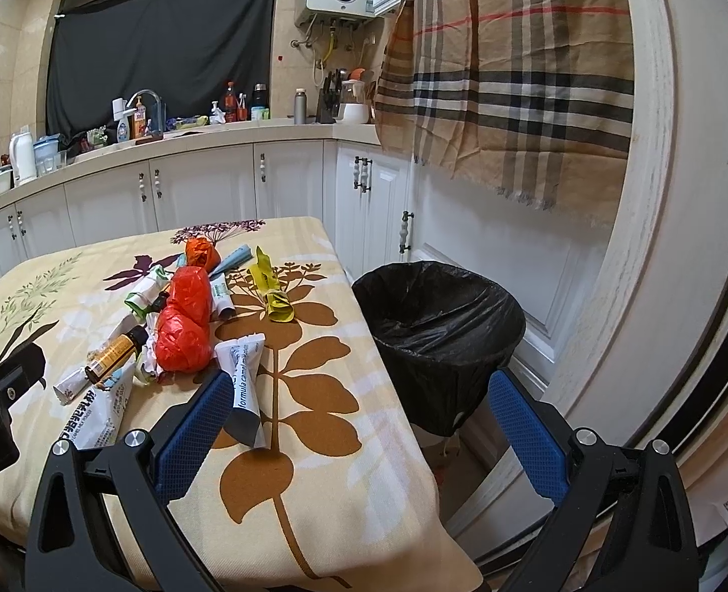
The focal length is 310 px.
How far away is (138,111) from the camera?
1.126 meters

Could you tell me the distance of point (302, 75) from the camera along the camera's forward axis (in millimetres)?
1396

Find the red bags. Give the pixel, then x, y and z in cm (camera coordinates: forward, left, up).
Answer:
(183,333), at (19.7, 13.1, -2.8)

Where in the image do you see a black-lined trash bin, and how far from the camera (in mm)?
[439,328], 535 mm

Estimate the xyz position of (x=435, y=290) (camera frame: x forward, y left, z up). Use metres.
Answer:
(0.572, -0.134, 0.009)

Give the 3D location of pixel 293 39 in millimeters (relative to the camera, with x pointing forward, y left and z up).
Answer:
(1256, 393, 1425)

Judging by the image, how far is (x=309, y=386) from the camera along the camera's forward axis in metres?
0.213

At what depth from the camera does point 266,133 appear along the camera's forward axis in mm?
1040

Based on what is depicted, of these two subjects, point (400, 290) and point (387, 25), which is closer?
point (400, 290)

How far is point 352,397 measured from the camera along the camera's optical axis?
0.677 feet

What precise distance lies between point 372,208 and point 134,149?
95.2 cm

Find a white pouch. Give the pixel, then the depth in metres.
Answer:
(246, 384), 0.168 metres

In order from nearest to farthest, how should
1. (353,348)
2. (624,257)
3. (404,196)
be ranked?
(624,257) < (353,348) < (404,196)

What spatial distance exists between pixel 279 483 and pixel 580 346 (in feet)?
0.758

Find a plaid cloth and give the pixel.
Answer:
(507, 77)

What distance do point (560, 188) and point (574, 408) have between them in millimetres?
312

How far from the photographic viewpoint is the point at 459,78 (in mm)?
436

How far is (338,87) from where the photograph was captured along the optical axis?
4.375ft

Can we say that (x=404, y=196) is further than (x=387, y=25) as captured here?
No

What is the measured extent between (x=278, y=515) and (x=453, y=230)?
0.638 metres

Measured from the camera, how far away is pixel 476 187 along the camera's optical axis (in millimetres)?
563
